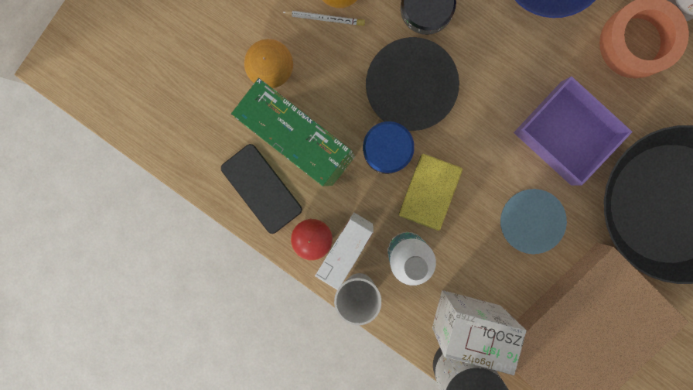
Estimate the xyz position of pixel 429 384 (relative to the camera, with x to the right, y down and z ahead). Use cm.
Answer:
(24.5, 55.9, 177.0)

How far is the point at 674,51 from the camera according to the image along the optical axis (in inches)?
35.38

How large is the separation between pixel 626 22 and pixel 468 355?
547 mm

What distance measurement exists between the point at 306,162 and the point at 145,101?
0.368 m

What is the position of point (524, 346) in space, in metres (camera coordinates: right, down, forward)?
(0.266, 0.226, 0.896)

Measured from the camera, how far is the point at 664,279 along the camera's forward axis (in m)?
0.909

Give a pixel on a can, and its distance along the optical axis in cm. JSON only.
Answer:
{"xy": [388, 147], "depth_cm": 85.8}

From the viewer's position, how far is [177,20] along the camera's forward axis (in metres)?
0.977

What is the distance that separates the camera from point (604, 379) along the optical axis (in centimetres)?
89.2

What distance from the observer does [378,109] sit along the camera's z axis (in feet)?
3.121

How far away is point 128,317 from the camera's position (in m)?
1.804

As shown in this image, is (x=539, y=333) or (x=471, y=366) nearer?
(x=471, y=366)

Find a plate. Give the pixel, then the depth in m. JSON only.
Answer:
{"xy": [412, 83], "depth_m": 0.960}

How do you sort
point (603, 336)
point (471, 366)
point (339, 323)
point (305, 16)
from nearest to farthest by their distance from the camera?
point (471, 366)
point (603, 336)
point (305, 16)
point (339, 323)

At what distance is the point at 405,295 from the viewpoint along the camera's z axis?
0.971 meters

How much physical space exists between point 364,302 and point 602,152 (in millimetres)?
441

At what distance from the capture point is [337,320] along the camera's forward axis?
177.8 centimetres

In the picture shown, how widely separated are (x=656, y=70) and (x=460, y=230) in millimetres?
378

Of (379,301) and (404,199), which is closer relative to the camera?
(379,301)

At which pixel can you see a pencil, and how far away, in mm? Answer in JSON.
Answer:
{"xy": [326, 18], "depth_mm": 958}

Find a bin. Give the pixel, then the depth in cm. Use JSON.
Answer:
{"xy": [572, 131], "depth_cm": 95.2}
